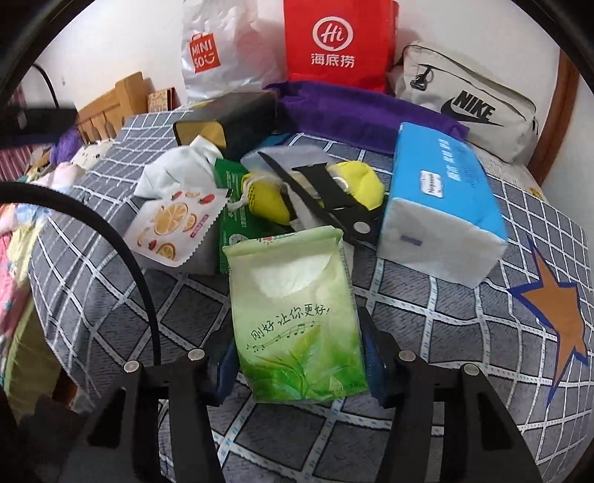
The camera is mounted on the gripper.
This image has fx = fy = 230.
For a viewer looking at a mirror reflection of this photo, which item sits on the right-hand side, the green tissue pack at (297, 315) or the blue tissue pack at (441, 200)?
Options: the green tissue pack | the blue tissue pack
-> the green tissue pack
If the grey Nike pouch were moved to the other side of the green tissue pack at (297, 315), which way would it travel in the picture, right or left?
Options: left | right
-> left
If a second camera were placed far out along the first camera's view direction, facing back at it, which object would it see as closer, the grey Nike pouch or the green tissue pack at (297, 315)?
Options: the green tissue pack | the grey Nike pouch
-> the grey Nike pouch
Scrolling through this picture from its lower end, which of the grey Nike pouch or the blue tissue pack at (441, 200) do you come across first?
Options: the grey Nike pouch | the blue tissue pack
-> the blue tissue pack
